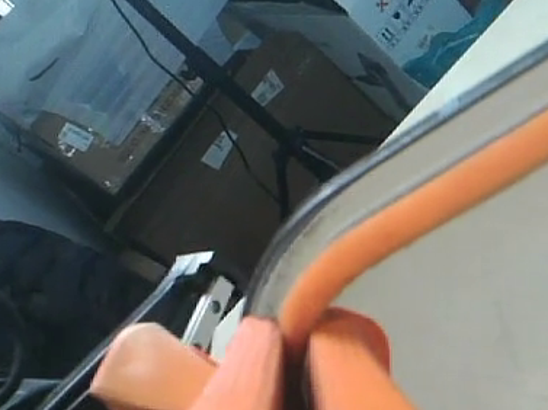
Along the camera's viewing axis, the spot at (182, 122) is five feet out.
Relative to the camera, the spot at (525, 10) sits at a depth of three feet.
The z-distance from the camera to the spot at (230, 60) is six feet.
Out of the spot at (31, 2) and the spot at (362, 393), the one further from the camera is the spot at (31, 2).
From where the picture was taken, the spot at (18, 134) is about six feet away.
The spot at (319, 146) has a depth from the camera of five feet.
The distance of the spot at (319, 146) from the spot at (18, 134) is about two feet.
